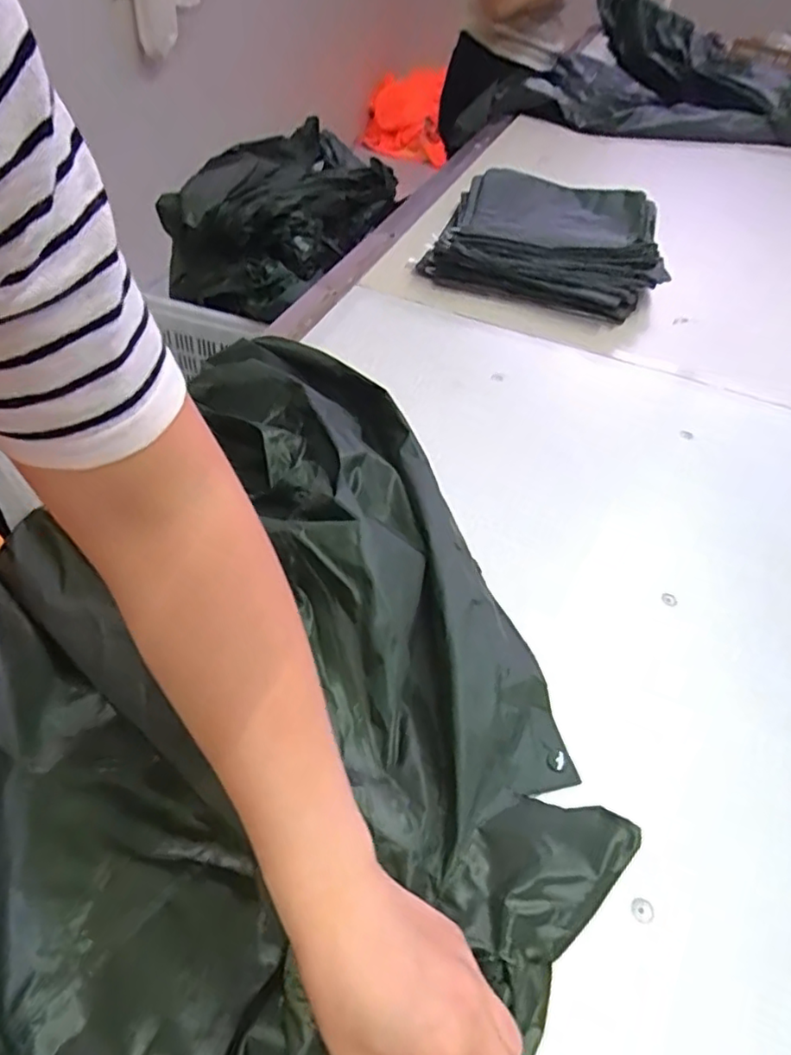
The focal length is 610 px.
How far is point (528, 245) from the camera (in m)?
0.90
